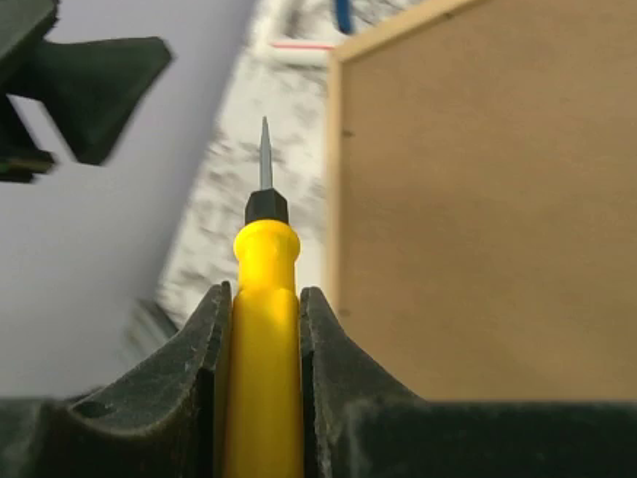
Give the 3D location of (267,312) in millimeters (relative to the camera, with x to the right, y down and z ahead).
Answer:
(-12, 17, 132)

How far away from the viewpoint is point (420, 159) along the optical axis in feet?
1.224

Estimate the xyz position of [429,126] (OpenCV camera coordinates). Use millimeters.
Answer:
(71, -73, 369)

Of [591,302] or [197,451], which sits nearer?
[197,451]

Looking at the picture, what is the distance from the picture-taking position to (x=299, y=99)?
1.888ft

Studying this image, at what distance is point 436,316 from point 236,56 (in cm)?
53.0

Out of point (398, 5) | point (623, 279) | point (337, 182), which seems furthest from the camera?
point (398, 5)

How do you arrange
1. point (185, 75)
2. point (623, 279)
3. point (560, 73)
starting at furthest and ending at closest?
point (185, 75) > point (560, 73) > point (623, 279)

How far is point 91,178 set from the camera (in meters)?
0.699

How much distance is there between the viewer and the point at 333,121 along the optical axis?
1.433 feet

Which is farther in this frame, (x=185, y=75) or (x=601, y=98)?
(x=185, y=75)

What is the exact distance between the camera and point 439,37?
0.369 meters

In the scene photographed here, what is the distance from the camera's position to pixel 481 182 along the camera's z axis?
1.098ft

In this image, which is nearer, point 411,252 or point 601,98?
point 601,98

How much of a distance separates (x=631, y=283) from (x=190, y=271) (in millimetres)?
513

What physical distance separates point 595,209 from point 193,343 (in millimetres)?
240

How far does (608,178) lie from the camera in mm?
278

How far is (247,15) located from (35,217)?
374 mm

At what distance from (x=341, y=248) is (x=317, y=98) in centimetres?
19.2

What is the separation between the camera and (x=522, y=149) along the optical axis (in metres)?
0.315

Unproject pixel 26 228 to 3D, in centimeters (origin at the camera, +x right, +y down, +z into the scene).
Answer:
(-35.3, -1.3, 67.4)

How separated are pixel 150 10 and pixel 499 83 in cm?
50.3

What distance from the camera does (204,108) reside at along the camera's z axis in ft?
2.463
